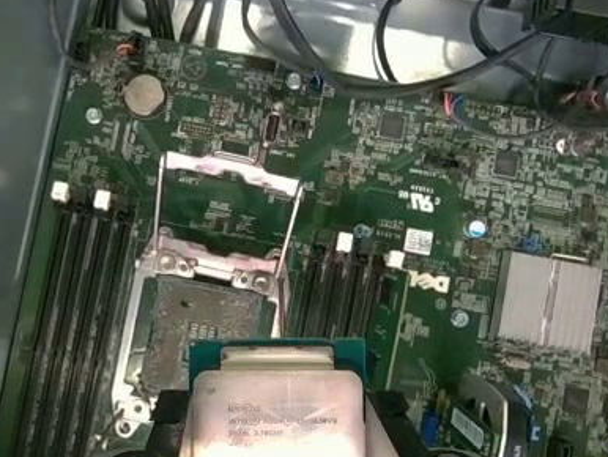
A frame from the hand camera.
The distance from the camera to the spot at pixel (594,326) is 32 centimeters.
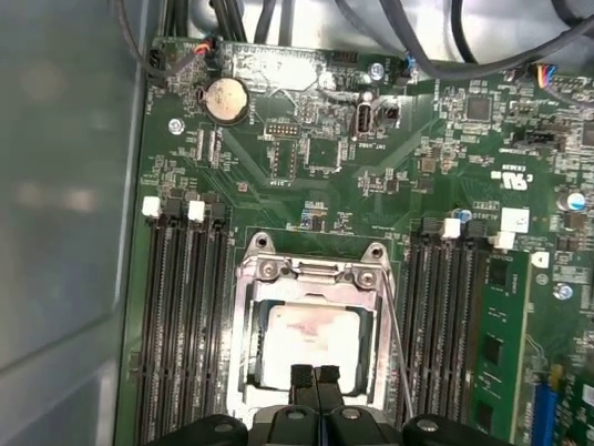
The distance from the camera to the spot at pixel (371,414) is 12 centimeters.
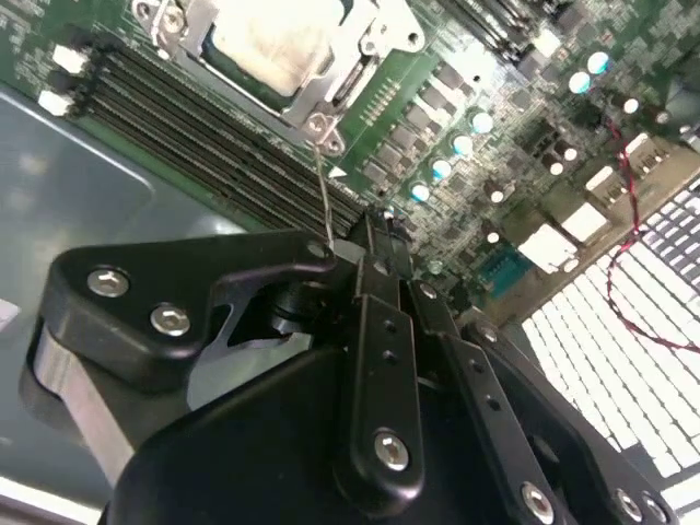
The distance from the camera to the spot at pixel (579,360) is 17 centimeters.
